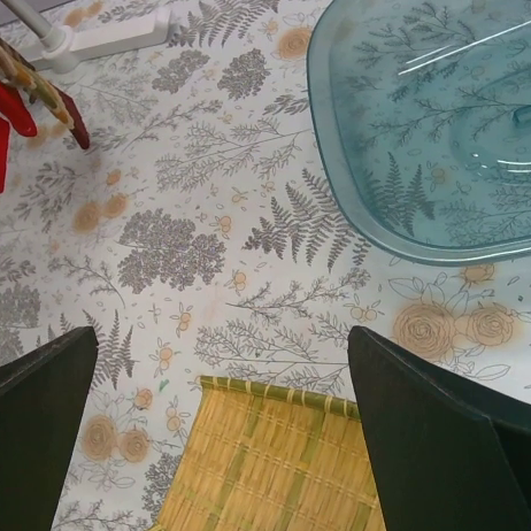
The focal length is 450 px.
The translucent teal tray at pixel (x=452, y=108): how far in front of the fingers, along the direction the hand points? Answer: About 0.25 m.
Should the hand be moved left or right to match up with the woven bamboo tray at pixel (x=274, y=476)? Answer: Right!
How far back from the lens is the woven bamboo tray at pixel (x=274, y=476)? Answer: Maybe 0.32 m.
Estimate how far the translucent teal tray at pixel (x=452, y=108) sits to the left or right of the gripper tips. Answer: Estimate: 0.18 m to the right.
